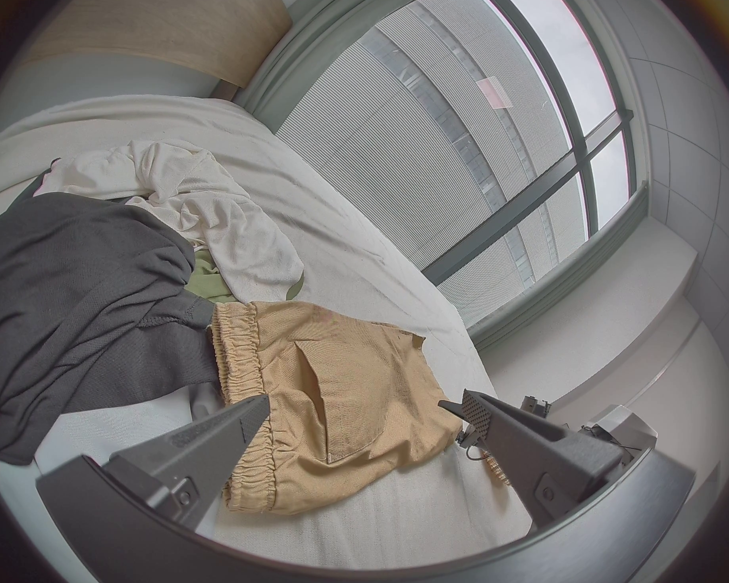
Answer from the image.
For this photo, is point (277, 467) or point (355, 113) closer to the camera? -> point (277, 467)
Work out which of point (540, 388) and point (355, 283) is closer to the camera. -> point (355, 283)
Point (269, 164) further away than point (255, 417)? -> yes
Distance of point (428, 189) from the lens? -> 44.9 inches
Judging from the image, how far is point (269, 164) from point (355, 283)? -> 16.9 inches
